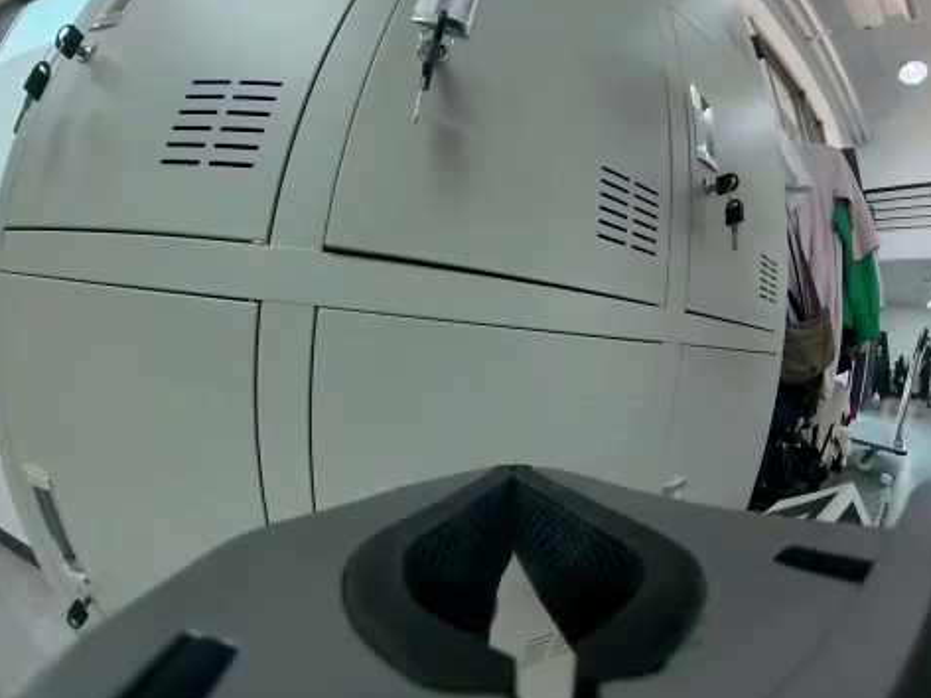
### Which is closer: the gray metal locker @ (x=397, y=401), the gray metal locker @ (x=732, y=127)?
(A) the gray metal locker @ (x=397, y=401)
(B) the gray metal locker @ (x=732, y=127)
(A) the gray metal locker @ (x=397, y=401)

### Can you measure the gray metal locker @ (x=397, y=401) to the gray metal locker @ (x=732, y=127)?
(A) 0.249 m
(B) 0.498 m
(B) 0.498 m

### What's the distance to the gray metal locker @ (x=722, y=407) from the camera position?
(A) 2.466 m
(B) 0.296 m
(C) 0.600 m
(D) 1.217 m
(B) 0.296 m

